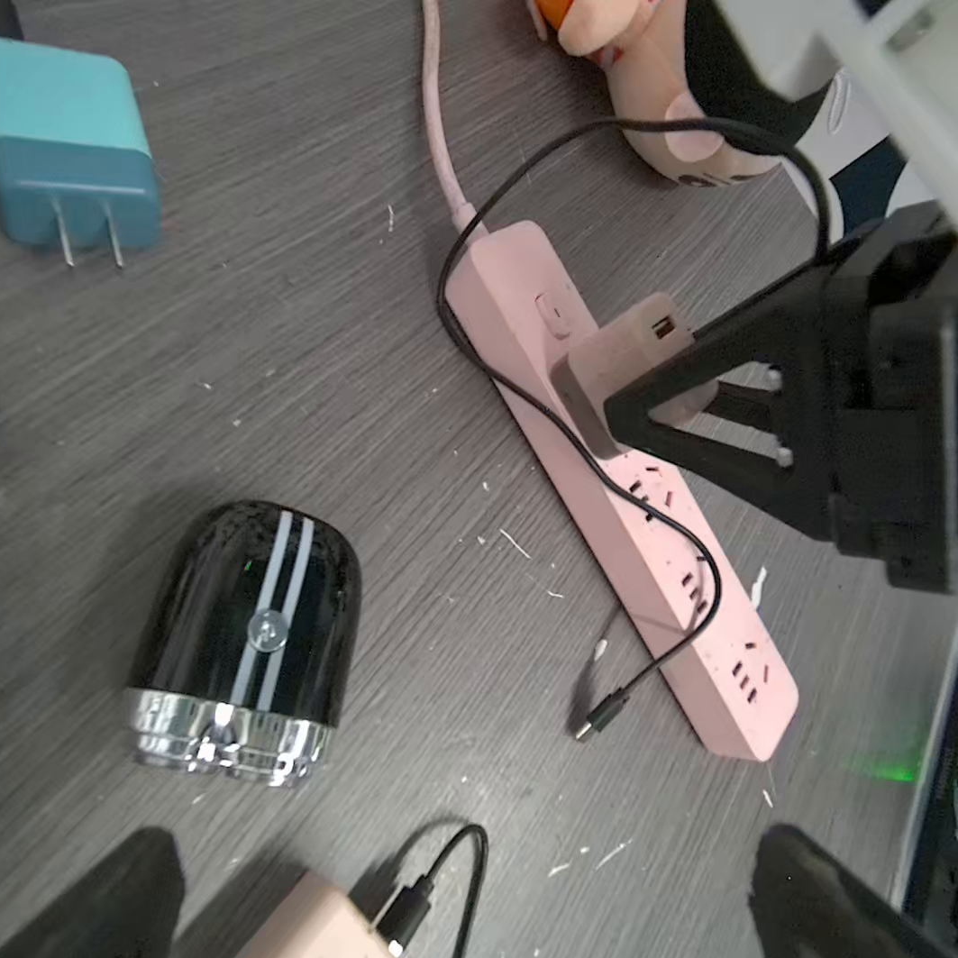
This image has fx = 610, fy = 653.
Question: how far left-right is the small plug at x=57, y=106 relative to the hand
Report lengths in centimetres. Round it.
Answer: Around 11 cm to the left.

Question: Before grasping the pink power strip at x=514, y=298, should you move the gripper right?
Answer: Yep.

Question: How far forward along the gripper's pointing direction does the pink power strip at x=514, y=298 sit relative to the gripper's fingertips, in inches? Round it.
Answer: Estimated 8 in.

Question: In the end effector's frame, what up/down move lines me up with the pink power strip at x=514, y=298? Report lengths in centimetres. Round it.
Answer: Go 5 cm up.

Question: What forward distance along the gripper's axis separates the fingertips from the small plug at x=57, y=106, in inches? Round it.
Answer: Approximately 5 in.

